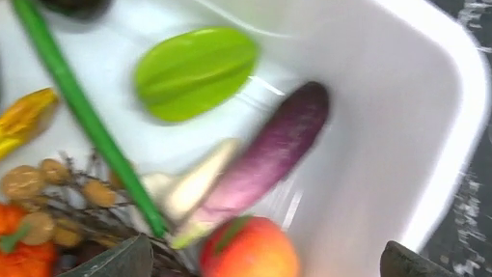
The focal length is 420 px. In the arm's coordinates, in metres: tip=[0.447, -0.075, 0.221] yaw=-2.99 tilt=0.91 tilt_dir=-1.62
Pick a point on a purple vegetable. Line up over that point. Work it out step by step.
Purple vegetable: at (278, 149)
Where the gripper would land: (216, 223)
Offset right in the image ≈ 0.046 m
Offset up in the image ≈ 0.056 m
Image right, in the arm's axes = (cos(yaw), sin(yaw)) = (cos(-2.99), sin(-2.99)) = (-0.989, -0.151)
Image up, in the arm's axes = (-sin(yaw), cos(yaw)) = (0.151, -0.989)
Move = offset right · image right + offset up · image up = 0.046 · (-0.989, -0.151) + 0.056 · (0.151, -0.989) = (-0.037, -0.062) m
New position = tip + move = (0.447, -0.075) + (-0.037, -0.062) = (0.410, -0.137) m
Distance to move = √((-0.037)² + (-0.062)²) = 0.072 m
Lined up to begin with (within 0.02 m)? 0.072 ≥ 0.02, so no
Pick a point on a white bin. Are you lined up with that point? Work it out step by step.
White bin: at (349, 32)
Where the gripper would land: (216, 223)
Offset right in the image ≈ 0.075 m
Offset up in the image ≈ 0.121 m
Image right, in the arm's axes = (cos(yaw), sin(yaw)) = (cos(-2.99), sin(-2.99)) = (-0.989, -0.151)
Image up, in the arm's axes = (-sin(yaw), cos(yaw)) = (0.151, -0.989)
Move = offset right · image right + offset up · image up = 0.075 · (-0.989, -0.151) + 0.121 · (0.151, -0.989) = (-0.056, -0.131) m
New position = tip + move = (0.447, -0.075) + (-0.056, -0.131) = (0.391, -0.206) m
Distance to move = √((-0.056)² + (-0.131)²) = 0.142 m
Lined up (within 0.02 m)? 0.142 ≥ 0.02, so no
